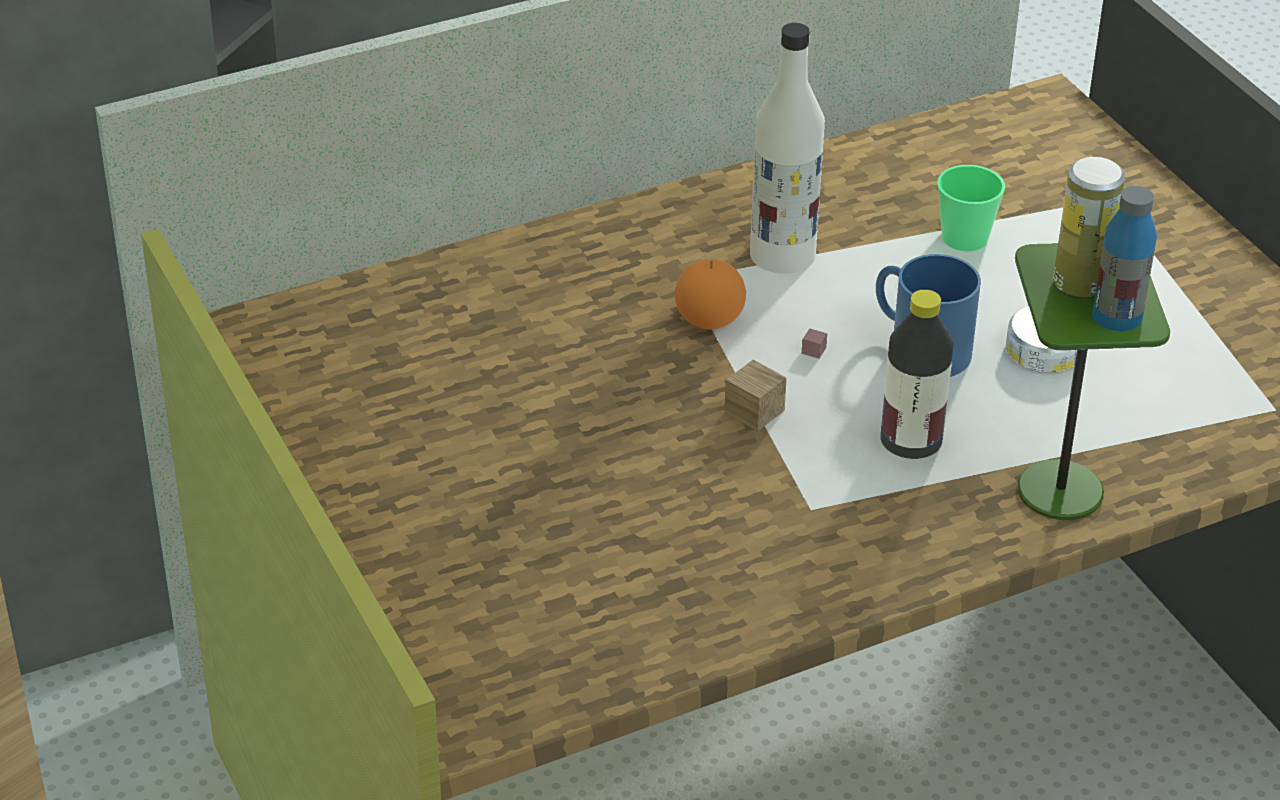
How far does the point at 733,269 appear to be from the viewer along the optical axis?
2.821 metres

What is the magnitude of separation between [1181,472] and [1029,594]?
0.875 meters

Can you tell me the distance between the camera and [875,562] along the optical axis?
2.563 m

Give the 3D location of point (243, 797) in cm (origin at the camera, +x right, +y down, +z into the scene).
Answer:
(-49.7, 49.8, 320.6)

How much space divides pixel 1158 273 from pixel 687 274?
0.555 meters

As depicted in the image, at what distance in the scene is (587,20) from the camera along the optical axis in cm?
301.7

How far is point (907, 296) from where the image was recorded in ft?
8.975

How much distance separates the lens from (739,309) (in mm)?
2819

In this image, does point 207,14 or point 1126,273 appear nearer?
point 1126,273

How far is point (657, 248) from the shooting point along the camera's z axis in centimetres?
296.0

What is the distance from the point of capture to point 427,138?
3013 mm

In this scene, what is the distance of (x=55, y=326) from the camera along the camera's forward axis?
3071mm

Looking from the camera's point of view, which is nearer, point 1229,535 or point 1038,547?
point 1038,547

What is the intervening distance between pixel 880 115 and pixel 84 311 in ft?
3.429

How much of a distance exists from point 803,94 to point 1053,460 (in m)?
0.486

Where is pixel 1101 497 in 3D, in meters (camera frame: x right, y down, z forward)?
(0.474, 0.100, 2.629)

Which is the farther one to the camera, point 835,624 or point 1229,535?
point 1229,535
